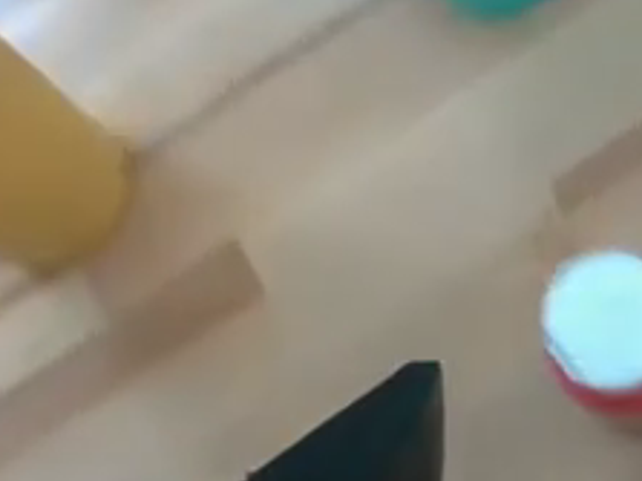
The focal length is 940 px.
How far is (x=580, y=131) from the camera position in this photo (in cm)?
30.1

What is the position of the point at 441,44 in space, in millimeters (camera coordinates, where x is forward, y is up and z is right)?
(328, 69, 43)

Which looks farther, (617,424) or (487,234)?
(487,234)

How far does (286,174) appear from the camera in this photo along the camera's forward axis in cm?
33.8

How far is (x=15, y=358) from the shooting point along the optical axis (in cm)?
35.8

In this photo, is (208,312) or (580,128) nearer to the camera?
(580,128)

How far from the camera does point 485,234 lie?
11.99 inches

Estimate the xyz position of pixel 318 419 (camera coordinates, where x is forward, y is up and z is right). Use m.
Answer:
(0.311, -0.058, 0.000)

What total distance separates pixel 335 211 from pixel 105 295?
0.09 meters

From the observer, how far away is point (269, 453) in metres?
0.31

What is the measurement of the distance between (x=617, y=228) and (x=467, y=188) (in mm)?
52

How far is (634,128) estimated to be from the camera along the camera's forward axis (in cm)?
29.4

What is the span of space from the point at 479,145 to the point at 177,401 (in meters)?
0.13

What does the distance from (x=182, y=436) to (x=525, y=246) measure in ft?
0.43

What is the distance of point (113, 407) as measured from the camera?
34.0 cm

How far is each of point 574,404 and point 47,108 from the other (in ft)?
0.62

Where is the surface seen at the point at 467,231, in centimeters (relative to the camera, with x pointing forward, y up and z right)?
(30.7, 0.3, 4.9)

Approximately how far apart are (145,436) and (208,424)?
0.02 meters

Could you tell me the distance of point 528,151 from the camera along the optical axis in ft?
1.00

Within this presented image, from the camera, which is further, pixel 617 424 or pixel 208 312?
pixel 208 312

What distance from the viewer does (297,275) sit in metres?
0.33
